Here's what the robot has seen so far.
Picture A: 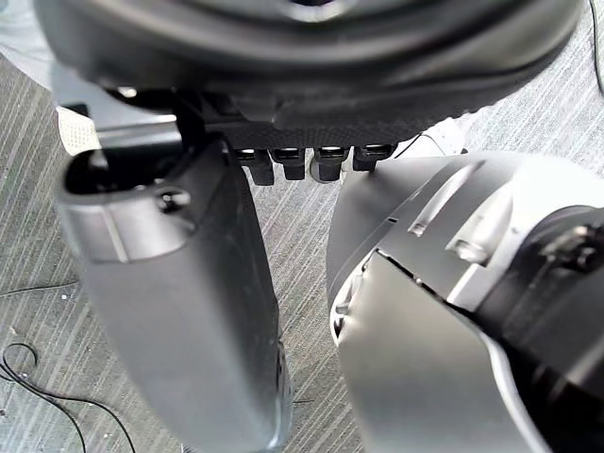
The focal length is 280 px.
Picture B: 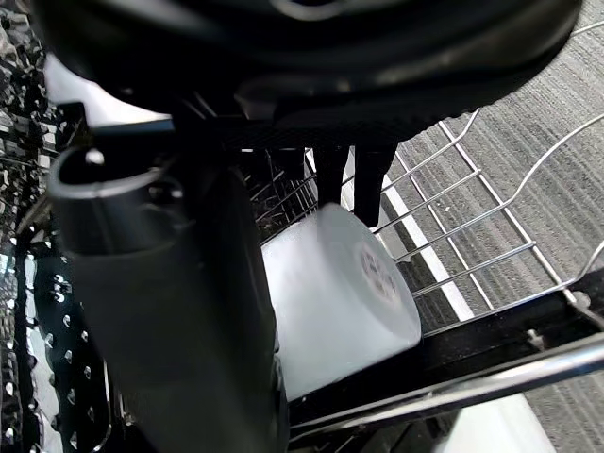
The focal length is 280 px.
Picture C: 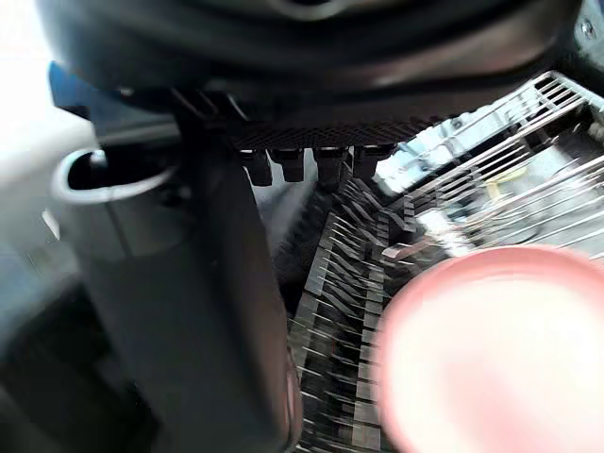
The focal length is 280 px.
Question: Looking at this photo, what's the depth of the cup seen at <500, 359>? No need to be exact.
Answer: 23 centimeters

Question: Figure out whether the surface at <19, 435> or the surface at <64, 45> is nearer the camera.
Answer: the surface at <64, 45>

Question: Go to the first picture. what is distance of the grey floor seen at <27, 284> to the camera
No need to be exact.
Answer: 65 centimeters

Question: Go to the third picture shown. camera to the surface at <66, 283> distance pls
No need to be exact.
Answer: 15 centimeters

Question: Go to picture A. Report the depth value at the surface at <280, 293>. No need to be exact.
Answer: 63 centimeters

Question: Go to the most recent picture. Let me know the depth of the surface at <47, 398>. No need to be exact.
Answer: 12 centimeters

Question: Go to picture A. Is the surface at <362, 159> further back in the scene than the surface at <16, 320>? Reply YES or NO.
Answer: NO

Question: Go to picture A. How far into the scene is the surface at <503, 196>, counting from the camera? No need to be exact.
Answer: 7 centimeters

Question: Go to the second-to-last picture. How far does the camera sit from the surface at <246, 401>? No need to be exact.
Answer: 6 centimeters

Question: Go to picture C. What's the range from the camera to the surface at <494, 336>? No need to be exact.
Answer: 24 centimeters

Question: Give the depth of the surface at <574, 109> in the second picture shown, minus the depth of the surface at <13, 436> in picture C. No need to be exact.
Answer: 36 centimeters

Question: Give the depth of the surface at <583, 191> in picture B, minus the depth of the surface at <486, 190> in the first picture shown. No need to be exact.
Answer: 37 centimeters

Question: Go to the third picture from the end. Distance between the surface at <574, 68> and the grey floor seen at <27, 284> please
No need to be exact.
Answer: 123 centimeters

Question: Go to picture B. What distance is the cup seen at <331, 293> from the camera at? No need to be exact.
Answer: 9 centimeters

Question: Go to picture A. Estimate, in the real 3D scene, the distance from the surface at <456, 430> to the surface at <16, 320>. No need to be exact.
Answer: 96 centimeters

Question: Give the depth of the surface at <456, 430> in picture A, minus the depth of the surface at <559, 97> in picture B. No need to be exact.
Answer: -43 centimeters

